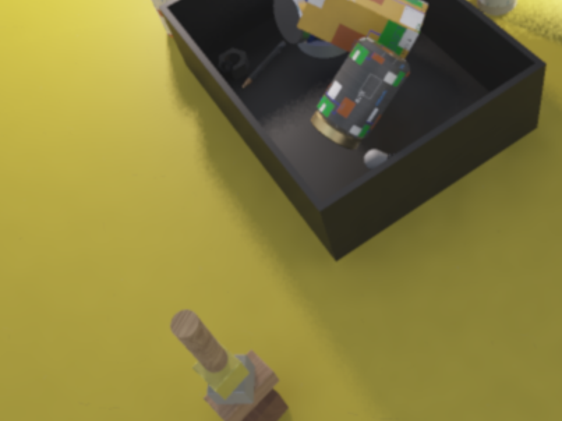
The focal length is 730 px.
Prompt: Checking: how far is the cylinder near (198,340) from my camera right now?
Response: 59.1 cm

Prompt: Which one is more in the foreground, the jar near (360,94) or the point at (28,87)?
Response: the jar near (360,94)

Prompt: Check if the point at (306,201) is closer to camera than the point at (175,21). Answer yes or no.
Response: yes

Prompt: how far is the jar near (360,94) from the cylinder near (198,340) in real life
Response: 33.6 cm

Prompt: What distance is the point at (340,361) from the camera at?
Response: 79.1 cm

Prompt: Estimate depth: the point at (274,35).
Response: 105.0 cm

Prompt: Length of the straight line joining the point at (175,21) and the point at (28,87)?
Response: 30.5 cm

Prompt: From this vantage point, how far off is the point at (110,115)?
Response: 104.1 cm

